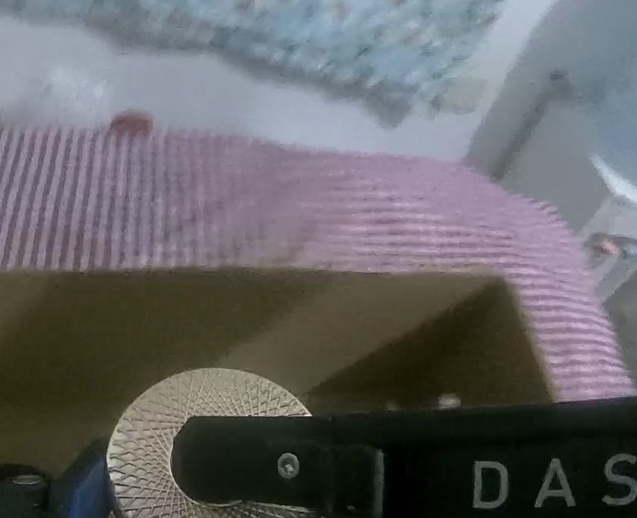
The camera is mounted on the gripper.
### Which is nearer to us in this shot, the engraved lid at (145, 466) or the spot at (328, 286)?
Pretty sure it's the engraved lid at (145, 466).

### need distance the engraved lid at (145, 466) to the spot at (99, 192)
approx 28.0 cm

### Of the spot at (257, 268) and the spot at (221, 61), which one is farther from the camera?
The spot at (221, 61) is farther.

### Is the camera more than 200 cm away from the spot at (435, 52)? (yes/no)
No.

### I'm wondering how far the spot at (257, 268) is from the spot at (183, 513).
approx 12.1 cm

